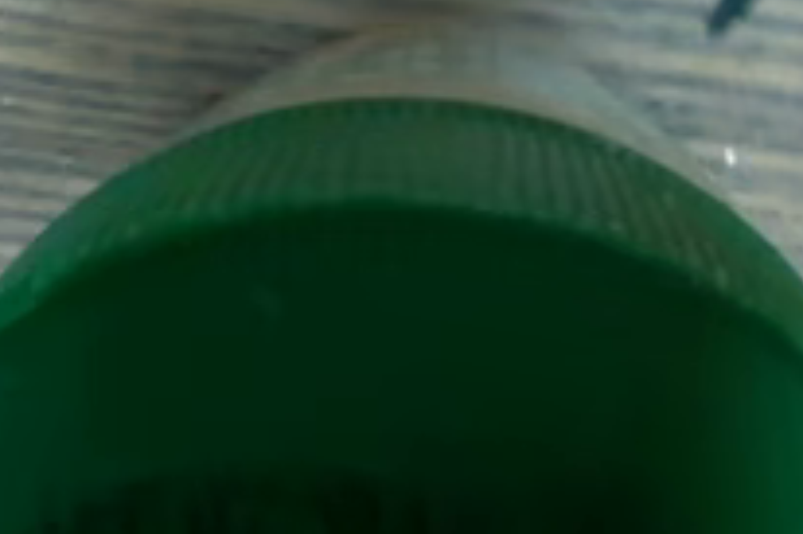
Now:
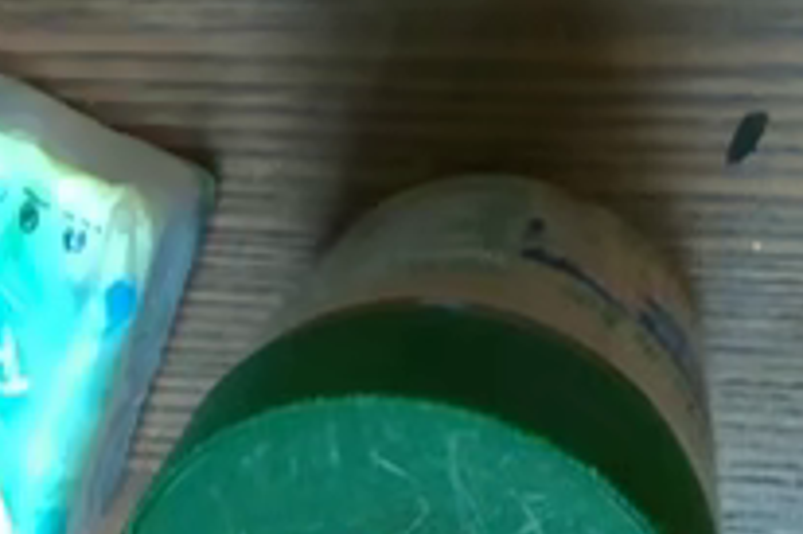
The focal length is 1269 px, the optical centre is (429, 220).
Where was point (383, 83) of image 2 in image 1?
out of view
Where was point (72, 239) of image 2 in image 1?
out of view
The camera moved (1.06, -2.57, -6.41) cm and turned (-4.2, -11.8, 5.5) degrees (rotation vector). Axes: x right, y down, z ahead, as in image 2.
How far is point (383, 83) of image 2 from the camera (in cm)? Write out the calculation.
Match in image 1: out of view, so can't triangulate
Depth by eye ≈ 19.9 cm
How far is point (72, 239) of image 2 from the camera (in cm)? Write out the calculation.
Match in image 1: out of view, so can't triangulate
Depth by eye ≈ 18.6 cm
